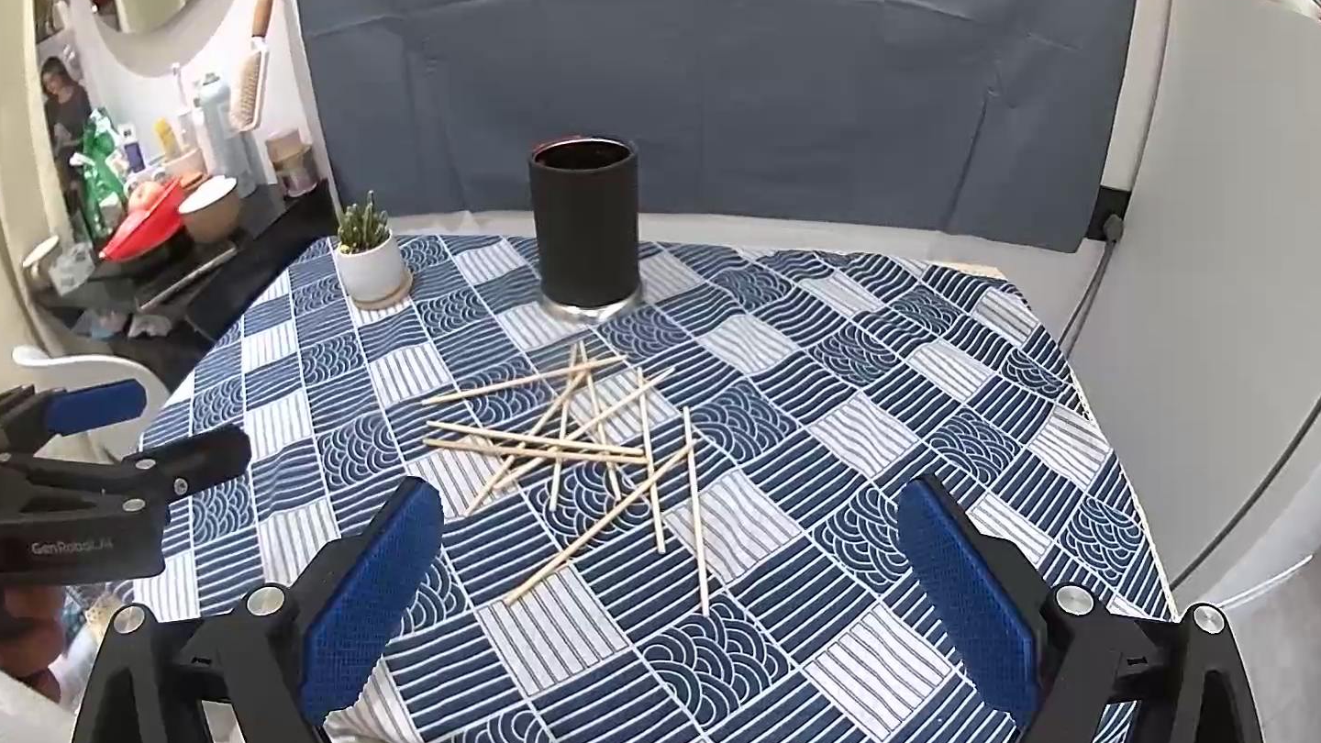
Query: Tell me the width of the black cup located at (584,182) in the real world.
A: 2.7 cm B: 4.2 cm C: 6.4 cm D: 10.0 cm
Result: D
Query: Not the pixel distance, the real one: how far is the black cup located at (584,182) from the pale chopstick located at (682,451)?
A: 25.2 cm B: 11.5 cm
Result: A
Query: The length of the black cup located at (584,182) is what?
A: 8.6 cm B: 37.8 cm C: 4.1 cm D: 18.1 cm
Result: D
